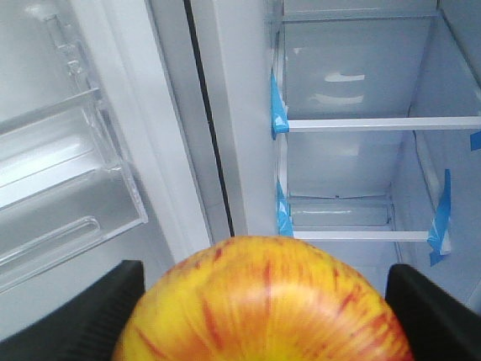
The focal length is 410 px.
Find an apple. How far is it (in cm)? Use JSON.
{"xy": [261, 320], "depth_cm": 8.3}
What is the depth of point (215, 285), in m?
0.088
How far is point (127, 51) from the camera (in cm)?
22.0
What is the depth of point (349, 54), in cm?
83.7
